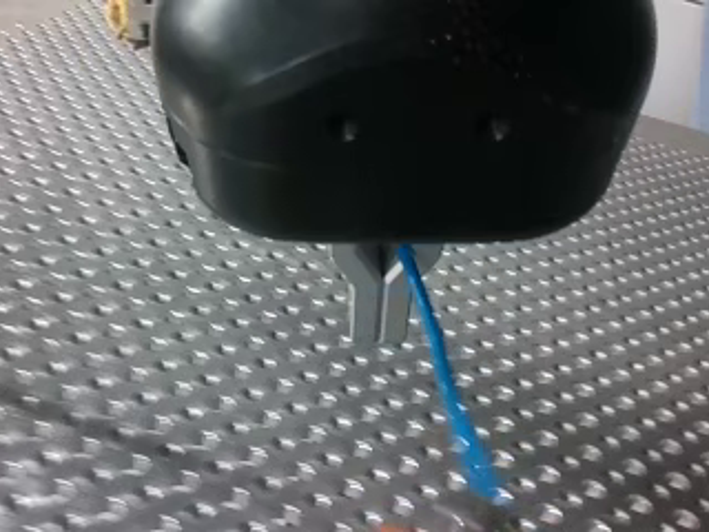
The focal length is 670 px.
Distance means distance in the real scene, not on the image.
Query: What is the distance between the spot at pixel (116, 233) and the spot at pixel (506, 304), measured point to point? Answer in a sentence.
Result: Measured point to point, the spot at pixel (116, 233) and the spot at pixel (506, 304) are 21.8 cm apart.
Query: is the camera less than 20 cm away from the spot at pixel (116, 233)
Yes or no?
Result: No
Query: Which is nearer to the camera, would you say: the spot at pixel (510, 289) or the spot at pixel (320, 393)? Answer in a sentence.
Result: Measured from the camera, the closer of the spot at pixel (510, 289) and the spot at pixel (320, 393) is the spot at pixel (320, 393).
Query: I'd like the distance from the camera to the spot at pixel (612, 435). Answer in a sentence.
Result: The distance from the camera to the spot at pixel (612, 435) is 32.1 cm.
